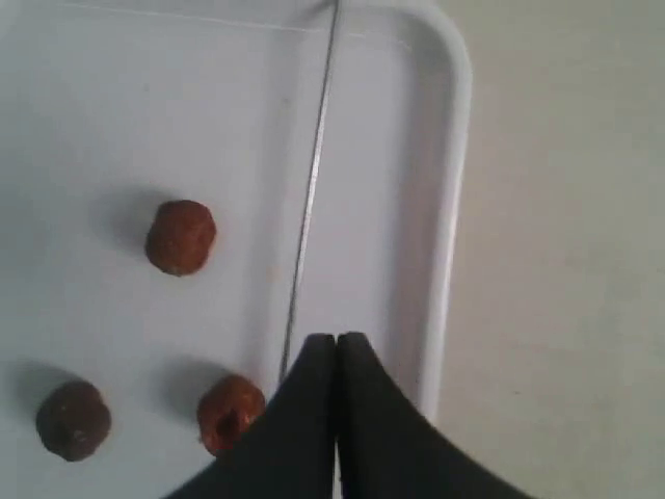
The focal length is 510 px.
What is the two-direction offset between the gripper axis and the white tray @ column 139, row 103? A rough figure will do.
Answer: left by 3 inches, then up by 2 inches
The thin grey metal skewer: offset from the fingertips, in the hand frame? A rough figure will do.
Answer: left by 0 inches, then up by 1 inch, then forward by 3 inches
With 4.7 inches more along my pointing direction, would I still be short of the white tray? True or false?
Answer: false
